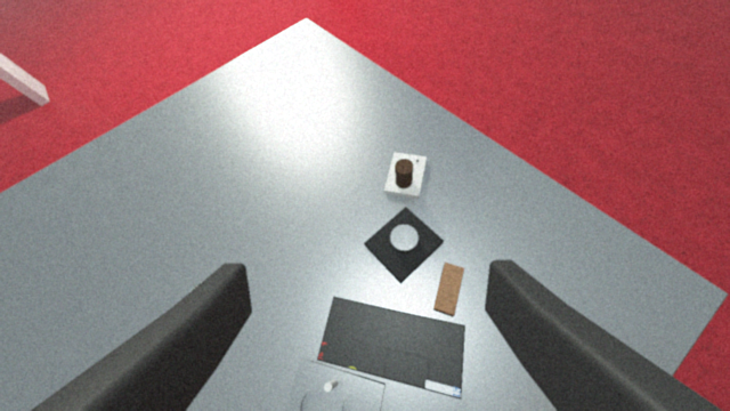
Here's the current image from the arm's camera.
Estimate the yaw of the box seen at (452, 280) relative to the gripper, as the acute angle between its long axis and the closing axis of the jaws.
69 degrees
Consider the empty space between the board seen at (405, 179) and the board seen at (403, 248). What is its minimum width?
21 mm
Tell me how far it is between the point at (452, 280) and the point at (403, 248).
63 mm
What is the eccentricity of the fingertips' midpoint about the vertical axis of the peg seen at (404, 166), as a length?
184 mm
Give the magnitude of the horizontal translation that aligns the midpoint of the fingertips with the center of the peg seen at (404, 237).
97 mm
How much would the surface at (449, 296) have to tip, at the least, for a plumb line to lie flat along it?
90 degrees
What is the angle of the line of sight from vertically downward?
28 degrees
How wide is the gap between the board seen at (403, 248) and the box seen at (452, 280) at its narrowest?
18 mm
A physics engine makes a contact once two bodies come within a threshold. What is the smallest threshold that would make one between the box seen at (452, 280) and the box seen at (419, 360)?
24 mm
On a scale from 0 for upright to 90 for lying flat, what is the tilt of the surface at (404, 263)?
90 degrees
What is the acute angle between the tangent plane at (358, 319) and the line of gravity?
90 degrees
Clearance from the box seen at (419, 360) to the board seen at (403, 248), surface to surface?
46 mm
